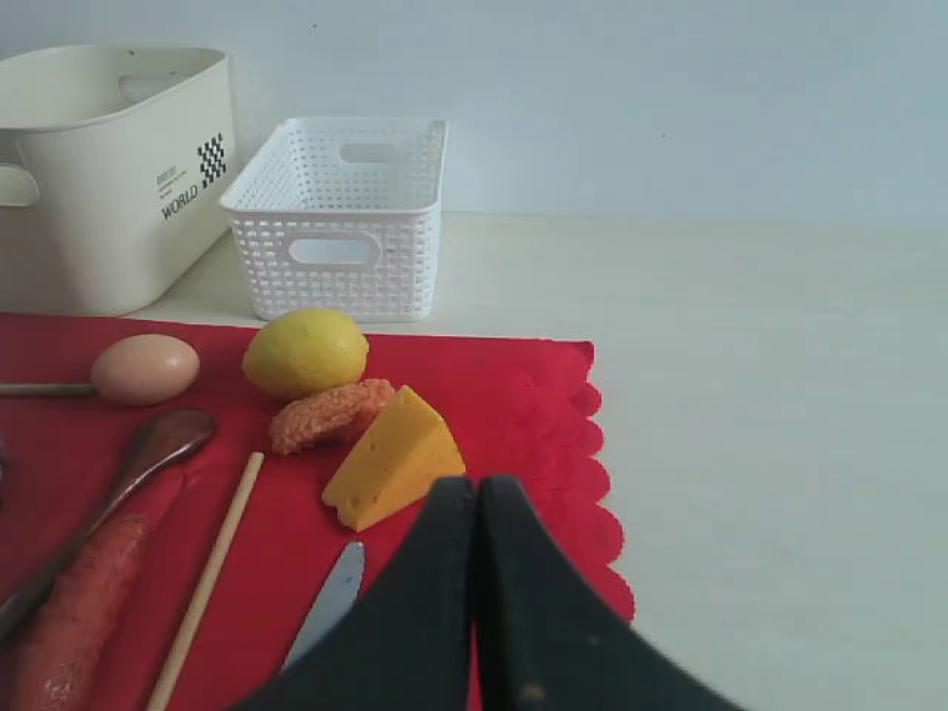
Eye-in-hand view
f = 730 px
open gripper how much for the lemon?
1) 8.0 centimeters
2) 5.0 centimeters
2
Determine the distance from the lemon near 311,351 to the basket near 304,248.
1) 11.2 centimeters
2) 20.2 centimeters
1
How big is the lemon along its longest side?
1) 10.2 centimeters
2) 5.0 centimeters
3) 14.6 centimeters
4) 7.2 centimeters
4
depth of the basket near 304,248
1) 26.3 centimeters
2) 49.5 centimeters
2
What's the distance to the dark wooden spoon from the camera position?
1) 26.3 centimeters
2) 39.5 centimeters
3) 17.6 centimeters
2
